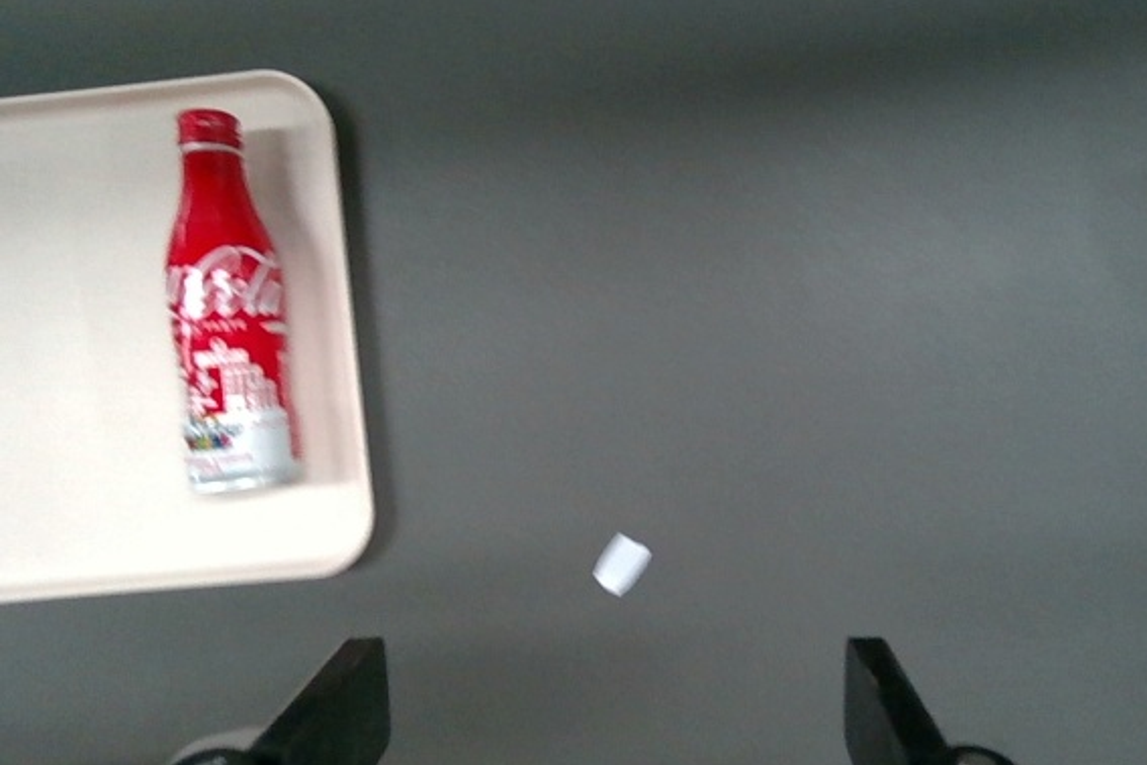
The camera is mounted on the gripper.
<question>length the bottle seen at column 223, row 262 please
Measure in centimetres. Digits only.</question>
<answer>19</answer>
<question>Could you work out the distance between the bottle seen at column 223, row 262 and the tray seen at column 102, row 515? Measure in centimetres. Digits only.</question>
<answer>16</answer>
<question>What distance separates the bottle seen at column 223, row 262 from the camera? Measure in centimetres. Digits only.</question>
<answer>39</answer>
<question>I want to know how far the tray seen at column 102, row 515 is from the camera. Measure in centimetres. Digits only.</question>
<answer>42</answer>
